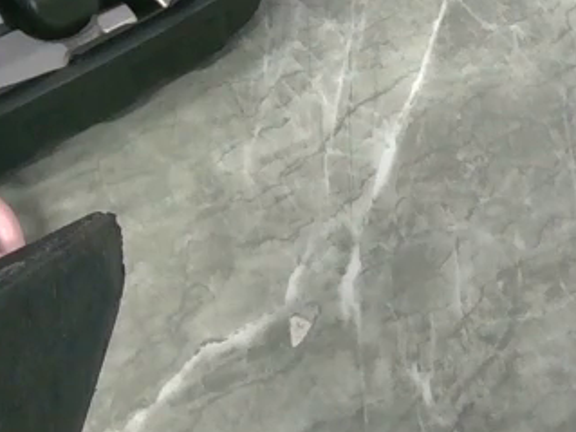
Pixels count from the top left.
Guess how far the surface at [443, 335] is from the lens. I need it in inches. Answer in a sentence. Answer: The depth of the surface at [443, 335] is 8.5 inches.
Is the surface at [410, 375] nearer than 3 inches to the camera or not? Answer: No
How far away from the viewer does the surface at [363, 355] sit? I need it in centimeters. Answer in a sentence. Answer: Looking through the camera, the surface at [363, 355] is about 21.5 centimeters away.
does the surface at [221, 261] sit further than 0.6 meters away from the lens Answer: No
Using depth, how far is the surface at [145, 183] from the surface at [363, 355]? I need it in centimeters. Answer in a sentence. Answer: The surface at [363, 355] lies at a distance from the surface at [145, 183] of about 8.4 centimeters.
